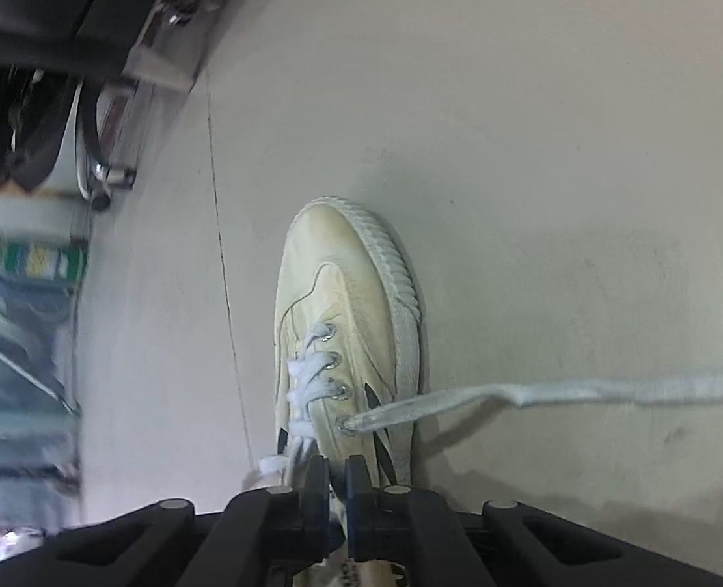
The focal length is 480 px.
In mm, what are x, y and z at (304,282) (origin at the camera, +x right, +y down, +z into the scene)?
(-28, -5, 237)

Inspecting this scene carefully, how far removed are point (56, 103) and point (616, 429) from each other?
107.8 centimetres

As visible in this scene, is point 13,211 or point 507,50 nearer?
point 507,50

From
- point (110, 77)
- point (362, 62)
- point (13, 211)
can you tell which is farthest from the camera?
point (13, 211)

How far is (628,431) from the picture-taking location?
0.436 ft

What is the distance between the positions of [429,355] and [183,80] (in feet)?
2.131

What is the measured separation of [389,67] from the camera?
0.274 meters

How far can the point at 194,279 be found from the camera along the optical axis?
485mm

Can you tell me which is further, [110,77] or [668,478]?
[110,77]

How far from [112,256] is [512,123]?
3.427 feet

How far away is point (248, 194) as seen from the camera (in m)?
0.406

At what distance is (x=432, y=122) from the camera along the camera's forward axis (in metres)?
0.236

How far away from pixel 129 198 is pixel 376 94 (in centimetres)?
84.0

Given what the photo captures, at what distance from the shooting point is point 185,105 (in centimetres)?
68.1

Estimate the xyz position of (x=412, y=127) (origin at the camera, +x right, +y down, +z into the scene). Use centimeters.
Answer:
(2.8, -9.0, 24.9)

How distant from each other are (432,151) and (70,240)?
1.721m

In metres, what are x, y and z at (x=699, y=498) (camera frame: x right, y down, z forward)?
(0.102, 0.056, 0.107)

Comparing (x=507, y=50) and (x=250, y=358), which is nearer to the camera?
(x=507, y=50)

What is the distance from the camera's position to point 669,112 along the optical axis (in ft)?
0.450

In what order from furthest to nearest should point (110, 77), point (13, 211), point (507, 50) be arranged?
1. point (13, 211)
2. point (110, 77)
3. point (507, 50)

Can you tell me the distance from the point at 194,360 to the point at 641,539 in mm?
418

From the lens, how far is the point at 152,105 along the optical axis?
95.5 centimetres

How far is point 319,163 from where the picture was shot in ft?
1.046
